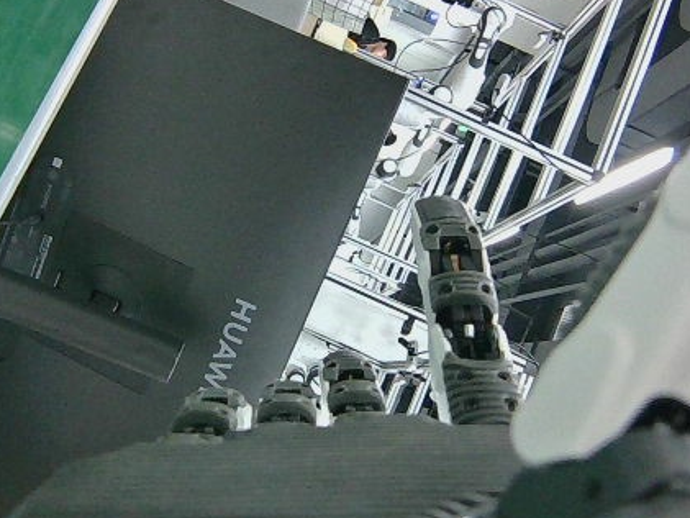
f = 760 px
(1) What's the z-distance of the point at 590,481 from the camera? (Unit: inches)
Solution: 2.9 inches
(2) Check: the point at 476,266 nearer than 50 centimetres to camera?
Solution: yes
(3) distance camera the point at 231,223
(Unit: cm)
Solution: 61.3 centimetres
